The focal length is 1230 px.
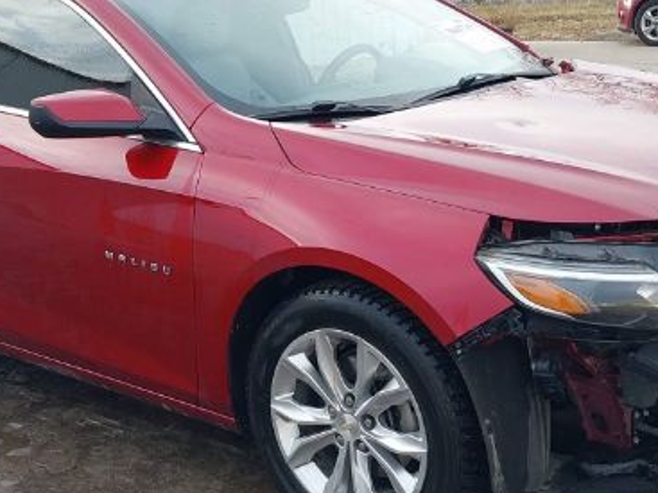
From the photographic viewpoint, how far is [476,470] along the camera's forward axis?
3043 mm

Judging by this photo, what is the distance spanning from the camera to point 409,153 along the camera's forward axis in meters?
3.16

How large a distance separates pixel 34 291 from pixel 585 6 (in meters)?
21.9

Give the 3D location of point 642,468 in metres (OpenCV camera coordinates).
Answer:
(0.77, 0.55, 3.04)

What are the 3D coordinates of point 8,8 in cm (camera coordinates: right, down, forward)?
(-111, -82, 419)

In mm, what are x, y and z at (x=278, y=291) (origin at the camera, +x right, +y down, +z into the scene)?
(-138, 122, 3350)

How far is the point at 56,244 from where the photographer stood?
3838 mm

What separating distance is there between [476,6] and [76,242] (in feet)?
76.8

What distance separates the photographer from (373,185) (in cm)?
313

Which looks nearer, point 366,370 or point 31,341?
point 366,370

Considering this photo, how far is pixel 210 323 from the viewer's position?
3.45 meters

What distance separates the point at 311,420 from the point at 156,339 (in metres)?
0.58

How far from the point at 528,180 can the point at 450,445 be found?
0.67 metres

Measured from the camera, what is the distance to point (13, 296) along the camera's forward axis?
13.3 feet

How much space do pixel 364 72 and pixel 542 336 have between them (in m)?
1.33

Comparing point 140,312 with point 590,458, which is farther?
point 140,312

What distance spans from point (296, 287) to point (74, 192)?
0.87 metres

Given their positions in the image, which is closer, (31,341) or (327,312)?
(327,312)

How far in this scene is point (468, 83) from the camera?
3947 mm

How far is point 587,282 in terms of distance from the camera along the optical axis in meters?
2.83

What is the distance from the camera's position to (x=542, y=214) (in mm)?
2894
